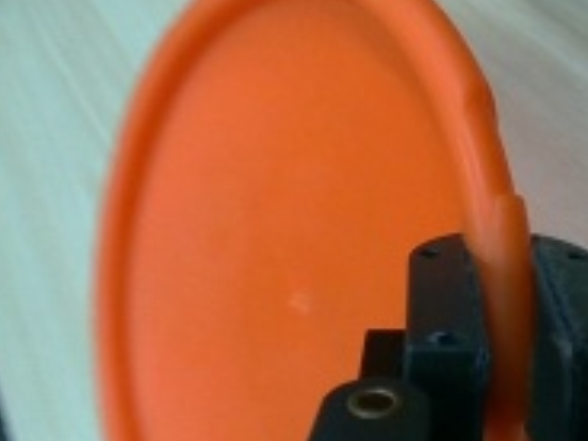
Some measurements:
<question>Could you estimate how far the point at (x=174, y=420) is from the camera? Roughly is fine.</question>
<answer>18 cm.</answer>
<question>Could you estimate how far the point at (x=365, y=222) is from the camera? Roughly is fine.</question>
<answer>14 cm.</answer>
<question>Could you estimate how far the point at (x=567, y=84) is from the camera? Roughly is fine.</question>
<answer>15 cm.</answer>
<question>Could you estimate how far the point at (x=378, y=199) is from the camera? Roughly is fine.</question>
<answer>14 cm.</answer>
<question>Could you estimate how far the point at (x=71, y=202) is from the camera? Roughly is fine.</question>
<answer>26 cm.</answer>
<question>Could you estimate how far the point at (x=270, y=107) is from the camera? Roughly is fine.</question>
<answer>17 cm.</answer>
